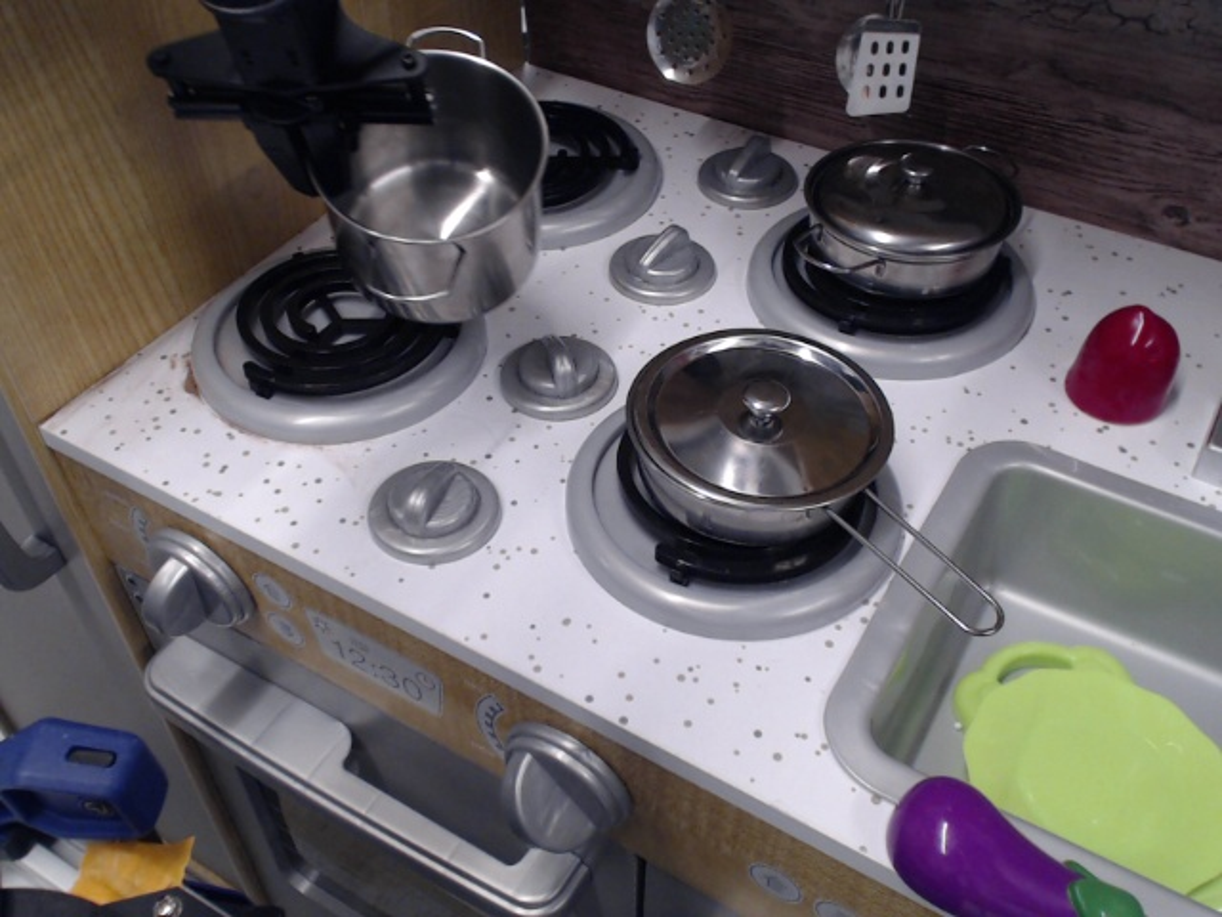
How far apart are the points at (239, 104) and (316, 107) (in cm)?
3.0
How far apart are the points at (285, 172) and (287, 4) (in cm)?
9.5
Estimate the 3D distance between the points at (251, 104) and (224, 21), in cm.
4.6
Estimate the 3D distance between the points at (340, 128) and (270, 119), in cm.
2.7
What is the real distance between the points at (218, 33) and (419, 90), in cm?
7.7
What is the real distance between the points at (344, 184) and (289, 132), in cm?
3.1
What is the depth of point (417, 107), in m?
0.445
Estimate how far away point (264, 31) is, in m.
0.401
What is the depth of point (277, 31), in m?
0.401
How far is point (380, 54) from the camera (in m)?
0.430
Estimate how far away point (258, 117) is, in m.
0.440
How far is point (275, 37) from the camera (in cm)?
40.3
